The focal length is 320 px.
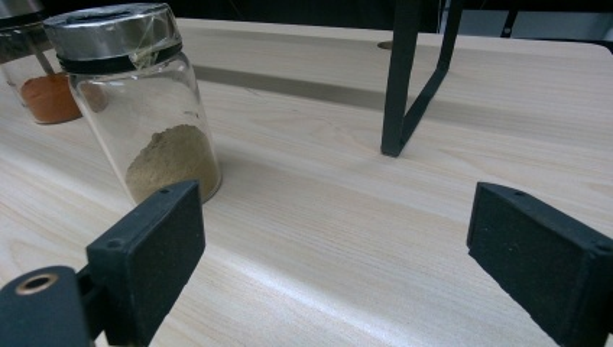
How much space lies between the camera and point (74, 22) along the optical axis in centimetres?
15.4

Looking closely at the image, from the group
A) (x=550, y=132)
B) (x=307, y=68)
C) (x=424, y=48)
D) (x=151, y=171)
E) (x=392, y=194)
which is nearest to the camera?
(x=151, y=171)

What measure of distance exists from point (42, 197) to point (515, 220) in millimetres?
301

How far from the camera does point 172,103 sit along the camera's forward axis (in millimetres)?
187

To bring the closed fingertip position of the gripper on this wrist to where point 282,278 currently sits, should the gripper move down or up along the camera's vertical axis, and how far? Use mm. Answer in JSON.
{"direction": "down", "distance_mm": 50}

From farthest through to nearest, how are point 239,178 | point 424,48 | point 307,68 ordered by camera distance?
point 424,48, point 307,68, point 239,178

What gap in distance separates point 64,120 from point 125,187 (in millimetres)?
217

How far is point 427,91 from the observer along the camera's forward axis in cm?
35.3

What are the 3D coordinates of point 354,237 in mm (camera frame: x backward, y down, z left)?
(-189, 39, -29)

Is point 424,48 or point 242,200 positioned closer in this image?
point 242,200

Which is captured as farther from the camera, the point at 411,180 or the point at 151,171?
the point at 411,180

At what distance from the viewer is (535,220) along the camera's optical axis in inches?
2.85

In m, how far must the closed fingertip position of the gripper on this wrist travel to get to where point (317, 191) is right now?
0.11

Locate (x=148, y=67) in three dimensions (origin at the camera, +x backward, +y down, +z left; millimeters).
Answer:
(-168, -57, 85)

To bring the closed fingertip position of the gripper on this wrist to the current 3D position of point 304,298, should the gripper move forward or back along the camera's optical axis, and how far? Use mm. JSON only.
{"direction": "forward", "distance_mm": 45}

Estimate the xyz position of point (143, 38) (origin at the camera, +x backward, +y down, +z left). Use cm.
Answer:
(-16.1, -7.0, 8.4)

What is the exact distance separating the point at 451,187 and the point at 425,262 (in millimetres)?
74

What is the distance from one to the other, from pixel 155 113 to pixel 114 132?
0.03 meters

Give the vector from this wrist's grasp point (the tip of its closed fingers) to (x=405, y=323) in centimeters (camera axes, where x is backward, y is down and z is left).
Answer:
(-3.3, 6.3, -3.7)

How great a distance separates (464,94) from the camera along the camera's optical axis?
0.35m

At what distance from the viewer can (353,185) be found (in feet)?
0.75

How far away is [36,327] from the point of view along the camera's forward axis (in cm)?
4.6

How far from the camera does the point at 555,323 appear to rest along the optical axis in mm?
69

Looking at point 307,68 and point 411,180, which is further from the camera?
point 307,68

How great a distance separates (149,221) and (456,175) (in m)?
0.22

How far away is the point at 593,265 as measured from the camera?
0.199ft

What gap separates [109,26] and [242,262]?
0.14 meters
